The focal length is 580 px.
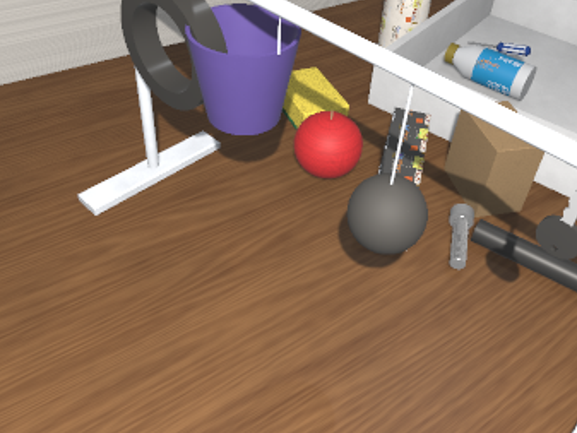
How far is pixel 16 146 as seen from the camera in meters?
0.67

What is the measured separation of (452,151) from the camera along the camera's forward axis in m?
0.65

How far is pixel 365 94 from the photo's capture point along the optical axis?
783 millimetres

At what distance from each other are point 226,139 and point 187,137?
0.152 feet

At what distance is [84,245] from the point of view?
0.58 metres

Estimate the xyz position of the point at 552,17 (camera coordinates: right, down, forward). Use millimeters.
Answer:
(442, -332, 917)

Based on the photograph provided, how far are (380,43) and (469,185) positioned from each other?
1.053ft

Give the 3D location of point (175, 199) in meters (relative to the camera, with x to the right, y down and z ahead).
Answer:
(-0.118, -0.019, 0.625)

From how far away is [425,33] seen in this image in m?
0.78

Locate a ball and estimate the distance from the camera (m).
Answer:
(387,214), 0.381 m

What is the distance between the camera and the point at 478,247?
0.59m

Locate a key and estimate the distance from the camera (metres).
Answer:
[564, 230], 0.305 metres

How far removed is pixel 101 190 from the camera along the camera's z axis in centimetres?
61.2

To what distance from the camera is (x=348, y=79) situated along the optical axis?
2.653ft

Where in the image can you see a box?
(490,165)
